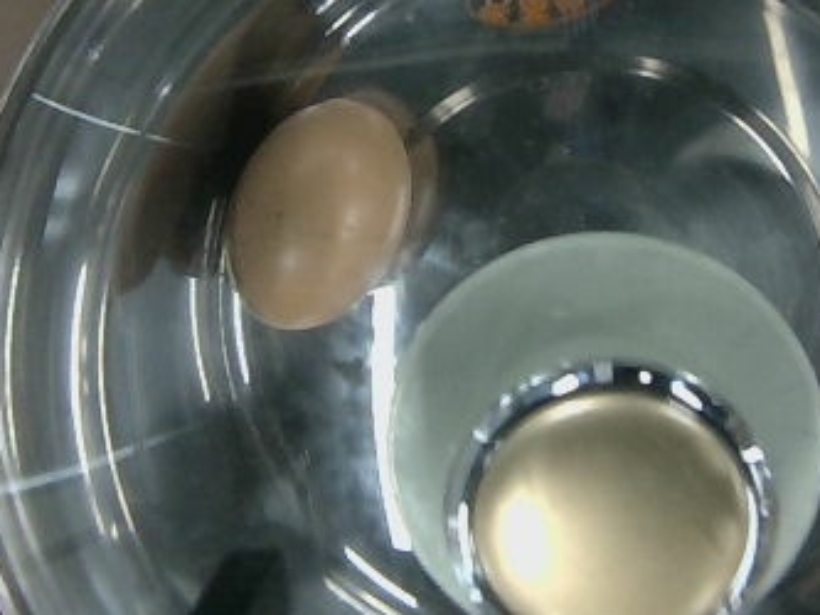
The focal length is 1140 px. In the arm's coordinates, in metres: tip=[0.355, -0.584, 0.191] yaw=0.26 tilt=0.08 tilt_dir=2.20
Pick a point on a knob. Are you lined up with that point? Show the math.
Knob: pixel (616, 520)
Spot straight below the gripper: (631, 574)
Gap right in the picture ≈ -0.002 m
Gap up in the picture ≈ 0.012 m
Picture right, in the arm's axes = (cos(yaw), sin(yaw)) = (cos(0.26), sin(0.26)) = (0.966, 0.257)
Picture up, in the arm's axes = (-sin(yaw), cos(yaw)) = (-0.257, 0.966)
Move = gap right × picture right + gap up × picture up = -0.002 × (0.966, 0.257) + 0.012 × (-0.257, 0.966) = (-0.005, 0.011) m
New position = tip + move = (0.355, -0.584) + (-0.005, 0.011) = (0.350, -0.573) m
Length of the move = √((-0.005)² + 0.011²) = 0.012 m
Lined up (within 0.02 m)? 0.012 < 0.02, so yes
